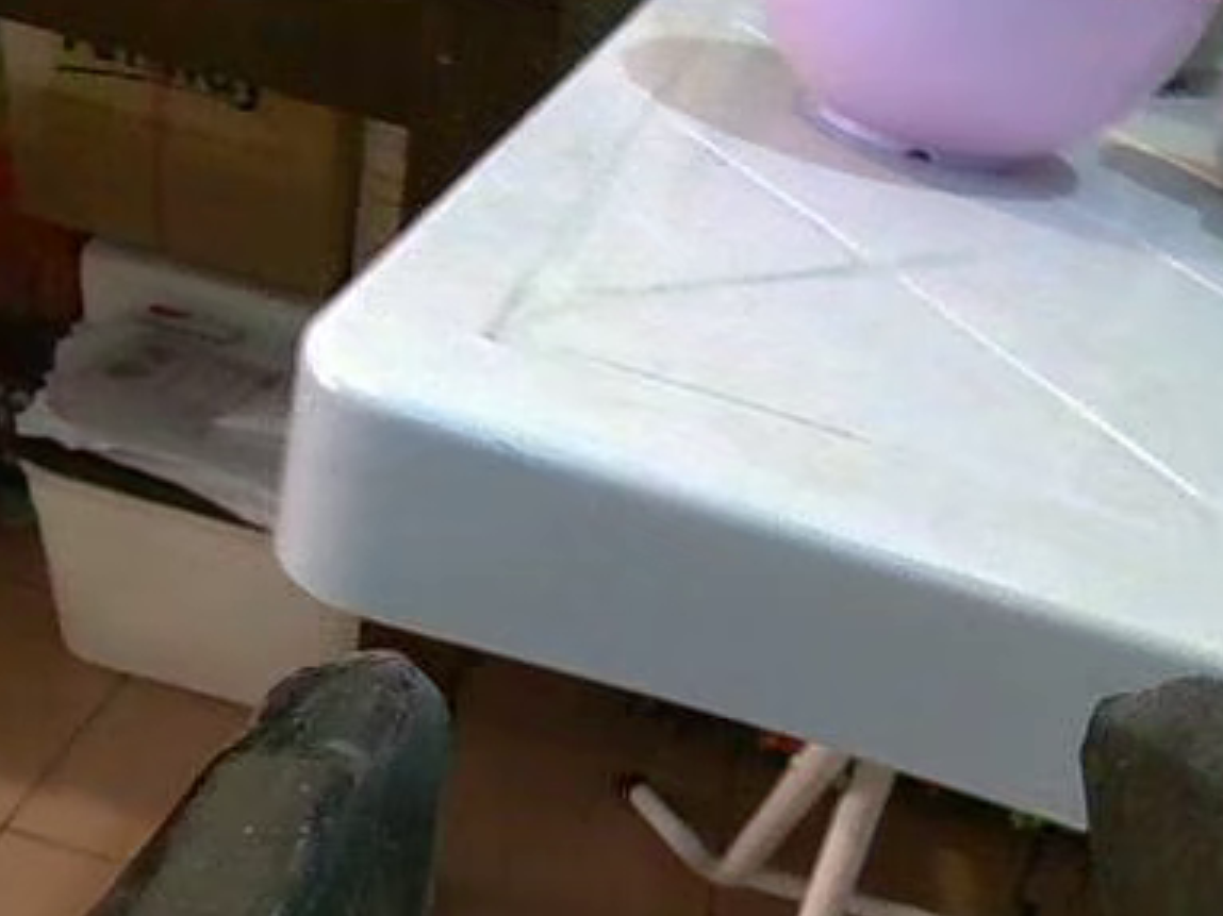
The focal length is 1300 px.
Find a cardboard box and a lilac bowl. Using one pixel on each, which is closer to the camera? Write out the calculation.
Cardboard box: at (97, 126), depth ~ 111.3 cm
Lilac bowl: at (956, 30), depth ~ 35.0 cm
Compare the depths: 35.0 < 111.3
Answer: lilac bowl
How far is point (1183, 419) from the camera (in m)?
0.264
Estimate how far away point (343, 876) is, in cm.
7.0
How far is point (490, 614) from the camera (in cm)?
21.8
